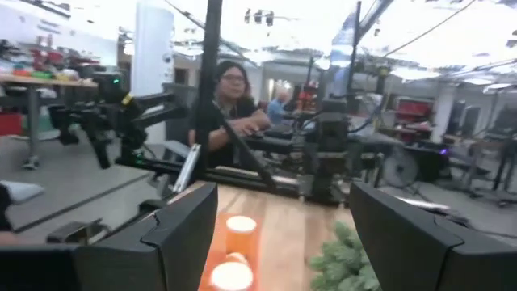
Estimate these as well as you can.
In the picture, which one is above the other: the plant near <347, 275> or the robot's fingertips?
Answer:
The robot's fingertips appear above the plant near <347, 275> in the picture.
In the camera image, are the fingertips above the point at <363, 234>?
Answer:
Yes.
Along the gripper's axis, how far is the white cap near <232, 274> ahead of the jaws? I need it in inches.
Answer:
Looks like 5 inches.
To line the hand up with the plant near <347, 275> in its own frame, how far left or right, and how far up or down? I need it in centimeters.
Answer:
In the gripper frame, pointing the fingers straight at the plant near <347, 275> calls for a shift of 8 centimeters right and 16 centimeters down.
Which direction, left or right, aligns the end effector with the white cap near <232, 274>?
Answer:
The answer is left.
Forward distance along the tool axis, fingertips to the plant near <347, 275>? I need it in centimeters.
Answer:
Approximately 11 centimeters.
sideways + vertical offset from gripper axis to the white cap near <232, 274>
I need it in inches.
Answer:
Move the gripper 2 inches left and 7 inches down.
